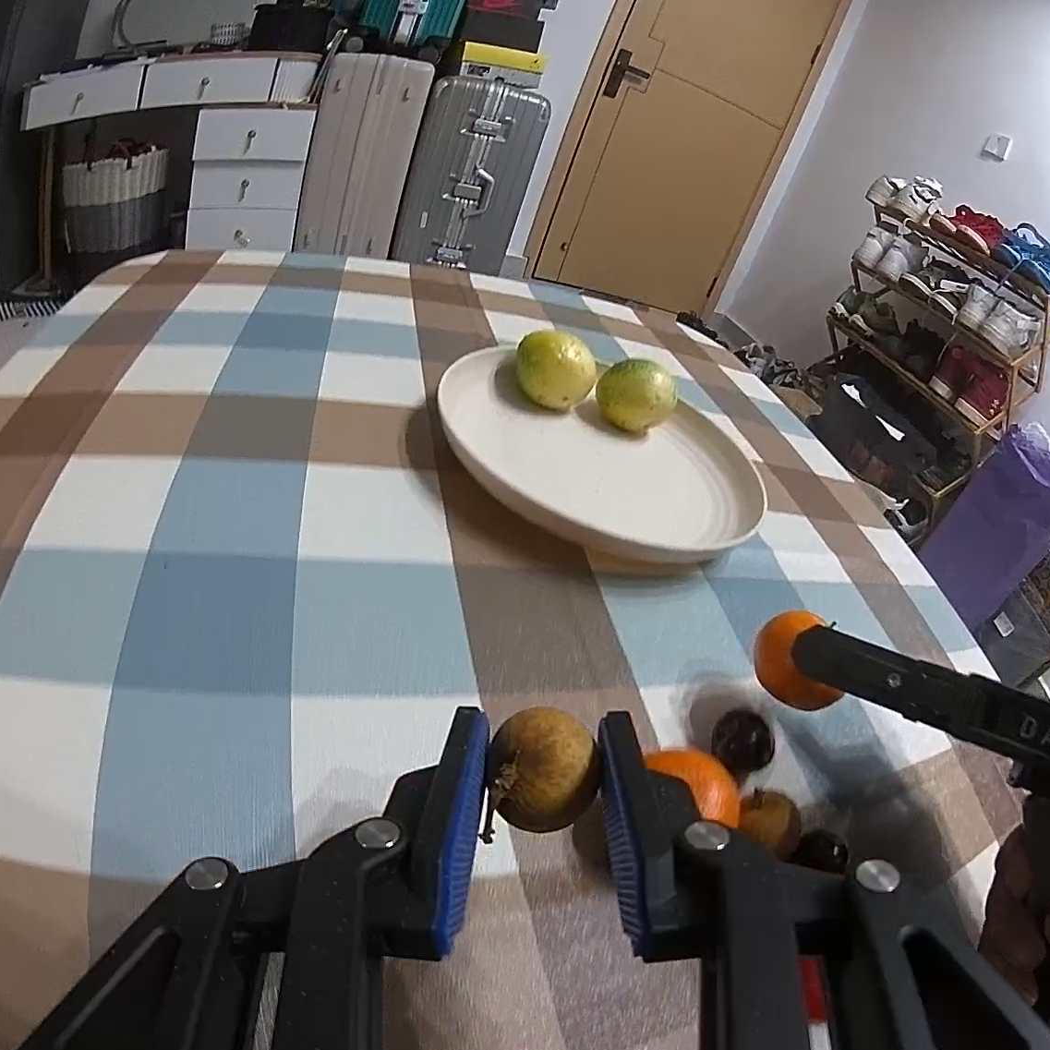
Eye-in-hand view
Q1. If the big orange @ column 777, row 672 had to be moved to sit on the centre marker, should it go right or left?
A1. Left.

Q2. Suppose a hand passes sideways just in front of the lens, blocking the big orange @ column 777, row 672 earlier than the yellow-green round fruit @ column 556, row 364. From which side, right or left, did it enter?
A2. Right.

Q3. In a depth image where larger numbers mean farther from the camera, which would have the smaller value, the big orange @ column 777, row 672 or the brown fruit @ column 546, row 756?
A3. The brown fruit.

